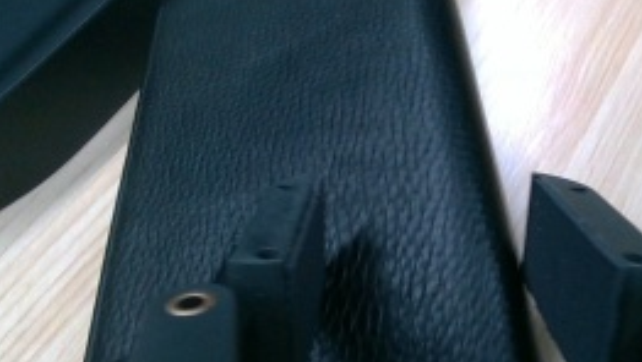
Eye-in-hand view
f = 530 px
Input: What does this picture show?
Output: A black, leather-textured object lies on a light wood-grain surface, with dark gripper fingers reaching in from the bottom and right.
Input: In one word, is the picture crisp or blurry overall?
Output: Blurry
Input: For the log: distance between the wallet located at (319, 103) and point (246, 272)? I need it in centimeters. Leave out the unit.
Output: 6.3
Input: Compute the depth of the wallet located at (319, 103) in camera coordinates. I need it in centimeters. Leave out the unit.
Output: 12.5
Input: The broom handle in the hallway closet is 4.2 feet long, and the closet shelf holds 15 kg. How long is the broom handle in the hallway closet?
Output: The broom handle is 4.2 feet long.
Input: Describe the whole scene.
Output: A black object with a pebbled, leather-like texture rests on a pale surface with a wood grain. Dark gripper parts, one with a metal-ringed hole, are visible near the bottom and at the right edge. Another smooth dark shape fills the upper left corner.
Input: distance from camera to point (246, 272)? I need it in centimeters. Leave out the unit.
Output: 7.1
